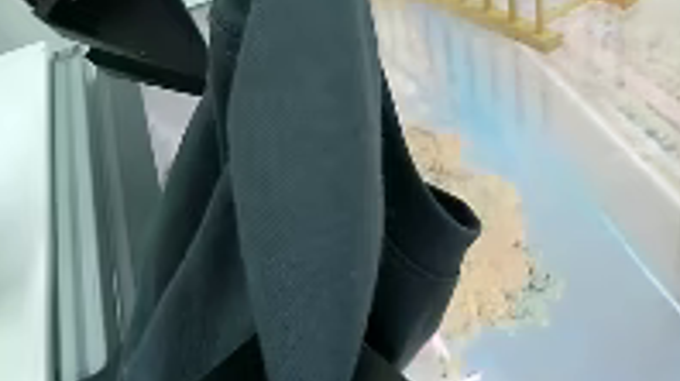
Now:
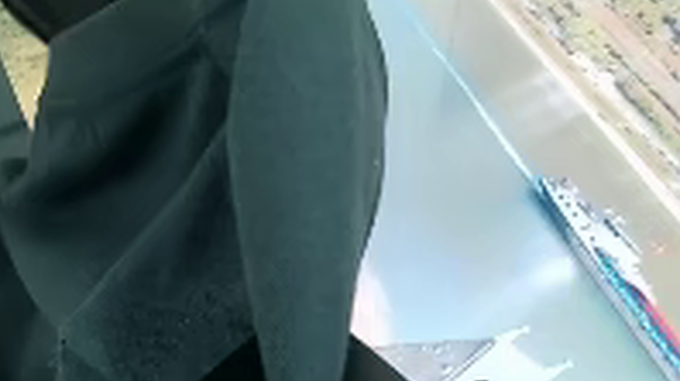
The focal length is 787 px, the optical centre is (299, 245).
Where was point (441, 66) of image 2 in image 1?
[609, 261]
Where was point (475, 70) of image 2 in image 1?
[648, 264]
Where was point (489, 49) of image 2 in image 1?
[665, 244]
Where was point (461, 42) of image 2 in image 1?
[634, 237]
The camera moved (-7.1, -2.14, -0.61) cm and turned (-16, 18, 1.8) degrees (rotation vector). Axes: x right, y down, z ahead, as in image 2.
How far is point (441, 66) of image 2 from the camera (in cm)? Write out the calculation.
Same point in image 1: (609, 261)
Lens distortion: small
Corrected for the turn = (609, 261) rotated by (16, -18, -1.8) degrees = (348, 36)
Disparity in x = 348 - 441 = -93 px
Pixels from centre = 348 - 299 = 49 px
Depth = (focal length * move right - pixels from centre * move ahead) / disparity = (787 * (-7.1) - 49 * (-0.61)) / (-93) = (-5587.7 - (-29.89)) / (-93) = -5557.81 / (-93) = 59.8 cm
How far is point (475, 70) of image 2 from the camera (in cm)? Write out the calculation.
Same point in image 1: (648, 264)
Lens distortion: small
Corrected for the turn = (648, 264) rotated by (16, -18, -1.8) degrees = (383, 39)
Disparity in x = 383 - 475 = -92 px
Pixels from centre = 383 - 299 = 84 px
Depth = (focal length * move right - pixels from centre * move ahead) / disparity = (787 * (-7.1) - 84 * (-0.61)) / (-92) = (-5587.7 - (-51.24)) / (-92) = -5536.46 / (-92) = 60.2 cm
